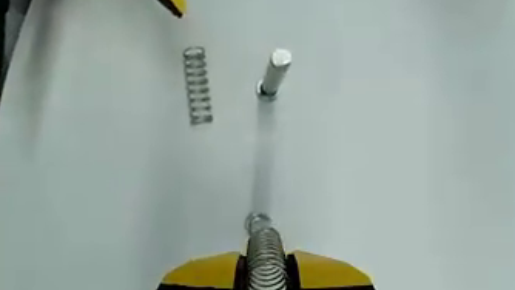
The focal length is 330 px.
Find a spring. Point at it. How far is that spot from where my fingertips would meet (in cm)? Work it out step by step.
Where the fingertips would meet: pixel (264, 262), depth ~ 12.5 cm
Spring: pixel (196, 60), depth ~ 22.5 cm
Ahead = object depth - fingertip depth = 22.5 - 12.5 = 10.0 cm
Right of the fingertips ~ -4.5 cm
Down from the fingertips ~ -9.9 cm
Distance = sqrt(ahead**2 + right**2 + down**2) = sqrt(10.0**2 + (-4.5)**2 + (-9.9)**2) = 14.8 cm
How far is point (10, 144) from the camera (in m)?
0.201
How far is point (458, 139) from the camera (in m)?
0.230
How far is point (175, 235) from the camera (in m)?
0.197
